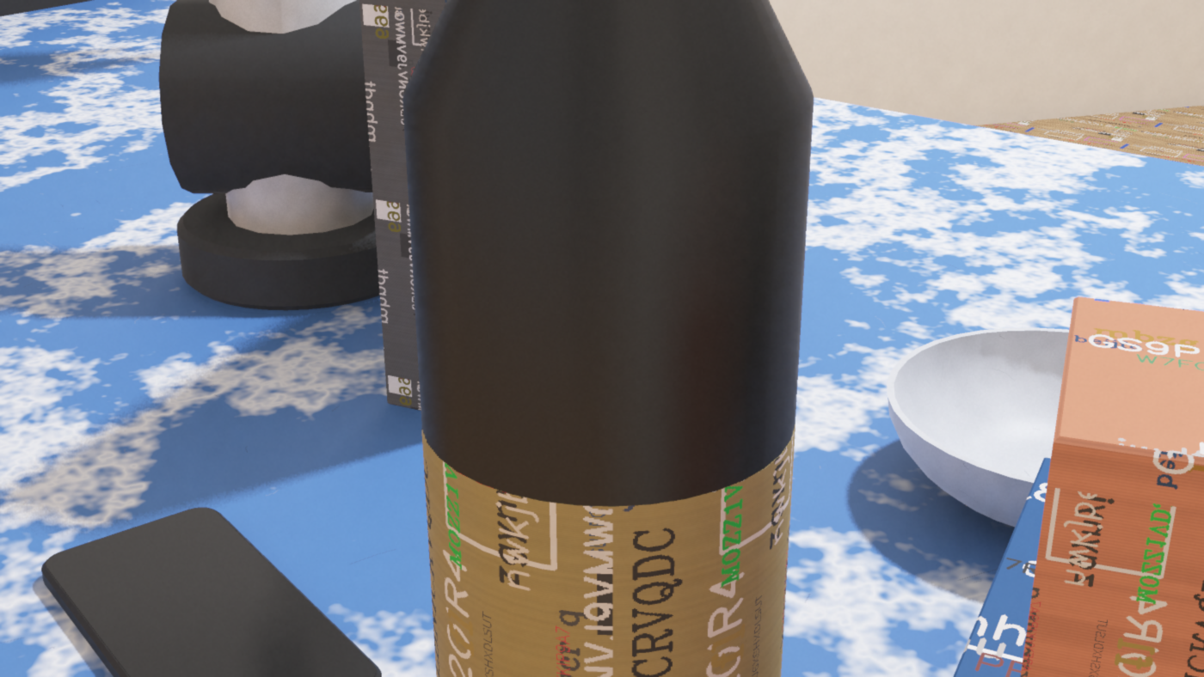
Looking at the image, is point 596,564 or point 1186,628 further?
point 596,564

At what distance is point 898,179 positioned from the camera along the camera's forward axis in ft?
3.331

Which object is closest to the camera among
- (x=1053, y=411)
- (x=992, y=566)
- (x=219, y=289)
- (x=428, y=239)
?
(x=428, y=239)

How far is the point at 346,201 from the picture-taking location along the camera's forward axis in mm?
819

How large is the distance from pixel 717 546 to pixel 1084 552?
0.361 ft

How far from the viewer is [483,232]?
0.943 ft

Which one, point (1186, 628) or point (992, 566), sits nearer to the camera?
point (1186, 628)

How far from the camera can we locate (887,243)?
2.945ft

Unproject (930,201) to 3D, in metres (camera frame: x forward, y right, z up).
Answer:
(0.972, 0.220, 0.092)

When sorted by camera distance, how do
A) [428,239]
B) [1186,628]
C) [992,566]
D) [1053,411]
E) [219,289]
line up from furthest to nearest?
[219,289]
[1053,411]
[992,566]
[428,239]
[1186,628]

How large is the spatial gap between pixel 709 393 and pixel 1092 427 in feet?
0.322

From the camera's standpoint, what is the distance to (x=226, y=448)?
65.5 cm

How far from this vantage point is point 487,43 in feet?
0.926

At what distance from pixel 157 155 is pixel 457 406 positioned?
83.2cm

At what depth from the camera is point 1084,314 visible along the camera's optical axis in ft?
0.835

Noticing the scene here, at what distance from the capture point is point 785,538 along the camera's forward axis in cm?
34.1

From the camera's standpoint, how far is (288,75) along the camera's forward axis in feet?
2.519

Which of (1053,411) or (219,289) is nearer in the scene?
(1053,411)

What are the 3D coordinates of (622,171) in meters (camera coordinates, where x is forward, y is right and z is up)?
(0.275, 0.004, 0.032)

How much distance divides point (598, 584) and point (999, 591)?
0.170 meters

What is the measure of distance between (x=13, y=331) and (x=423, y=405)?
52.6 cm

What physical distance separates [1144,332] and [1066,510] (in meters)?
0.047

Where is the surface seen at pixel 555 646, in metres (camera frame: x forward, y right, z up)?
(0.320, -0.010, -0.068)
